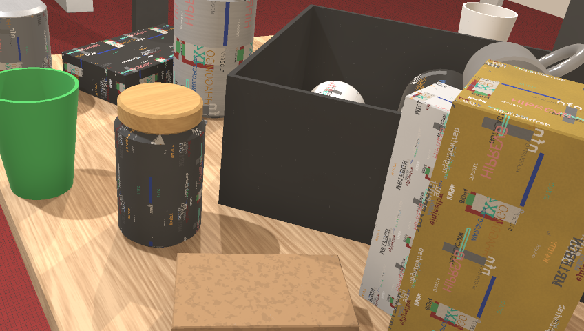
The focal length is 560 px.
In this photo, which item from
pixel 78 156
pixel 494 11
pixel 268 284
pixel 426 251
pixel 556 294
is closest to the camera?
pixel 556 294

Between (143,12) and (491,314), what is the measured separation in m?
2.630

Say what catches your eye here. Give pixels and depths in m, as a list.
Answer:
- jar (159, 163): 0.391 m
- box (261, 293): 0.347 m
- cup (38, 130): 0.431 m

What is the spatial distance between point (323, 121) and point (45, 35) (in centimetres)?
32.4

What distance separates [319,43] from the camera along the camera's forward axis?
0.670 metres

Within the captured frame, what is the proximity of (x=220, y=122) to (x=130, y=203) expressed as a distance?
0.776 feet

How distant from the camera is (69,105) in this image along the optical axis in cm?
44.2

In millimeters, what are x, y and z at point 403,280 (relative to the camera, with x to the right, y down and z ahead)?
(54, 56, 275)

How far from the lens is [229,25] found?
58.5cm

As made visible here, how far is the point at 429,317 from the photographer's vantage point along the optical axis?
27.6cm

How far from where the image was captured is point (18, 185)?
1.512 feet

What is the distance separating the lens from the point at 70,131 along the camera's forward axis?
456 mm

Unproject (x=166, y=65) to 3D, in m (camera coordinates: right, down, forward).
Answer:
(-0.149, -0.118, 0.668)

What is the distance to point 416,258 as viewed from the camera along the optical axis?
10.48 inches

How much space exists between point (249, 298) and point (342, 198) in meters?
0.144

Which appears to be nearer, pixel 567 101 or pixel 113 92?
pixel 567 101

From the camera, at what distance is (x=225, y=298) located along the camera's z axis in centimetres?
34.0

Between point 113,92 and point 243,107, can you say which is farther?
point 113,92
